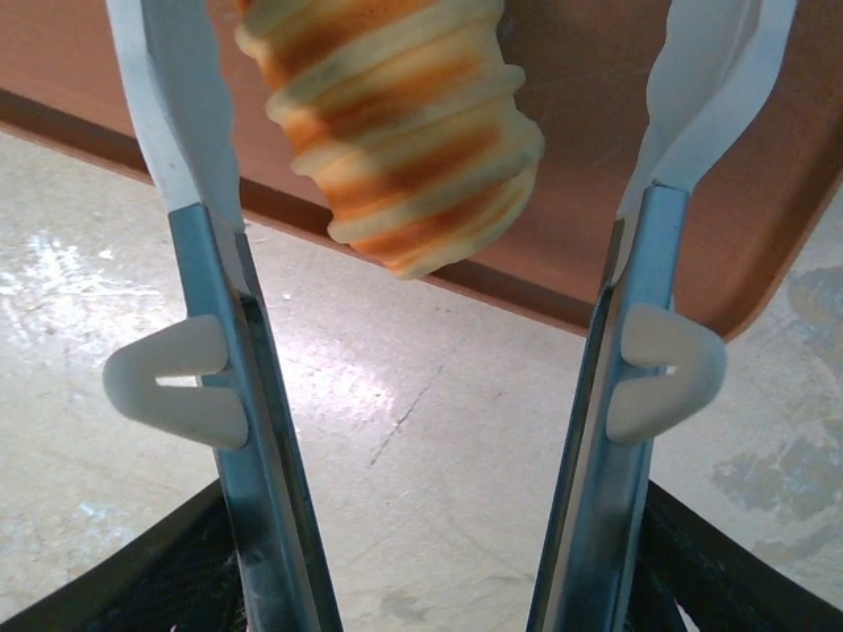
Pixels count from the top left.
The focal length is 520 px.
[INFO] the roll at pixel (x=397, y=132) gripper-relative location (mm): 8 to the left, then 56 up, then 50 forward
